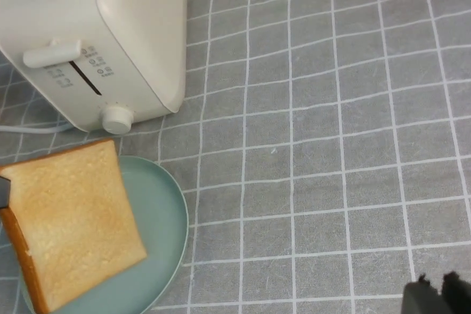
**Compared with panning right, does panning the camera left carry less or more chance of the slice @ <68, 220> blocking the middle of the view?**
More

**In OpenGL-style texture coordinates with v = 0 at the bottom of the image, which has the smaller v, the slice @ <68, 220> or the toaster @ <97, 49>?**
The slice

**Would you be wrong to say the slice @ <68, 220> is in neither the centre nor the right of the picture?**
No

